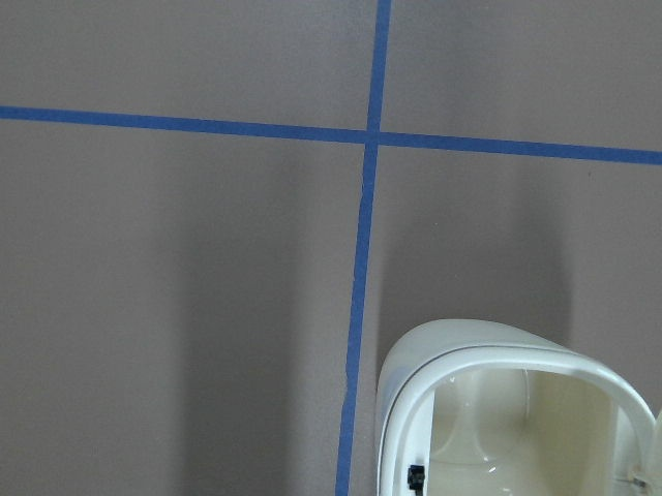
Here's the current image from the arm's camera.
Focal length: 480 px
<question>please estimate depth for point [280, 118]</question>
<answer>about 0.372 meters</answer>
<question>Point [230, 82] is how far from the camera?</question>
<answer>about 0.373 meters</answer>
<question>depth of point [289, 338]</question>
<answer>about 0.374 meters</answer>
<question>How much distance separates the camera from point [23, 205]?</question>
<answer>about 0.383 meters</answer>
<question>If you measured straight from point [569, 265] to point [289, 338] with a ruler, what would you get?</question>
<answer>about 0.223 meters</answer>
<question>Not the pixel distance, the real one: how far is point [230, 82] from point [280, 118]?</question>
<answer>about 0.049 meters</answer>
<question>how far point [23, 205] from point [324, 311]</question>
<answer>about 0.257 meters</answer>
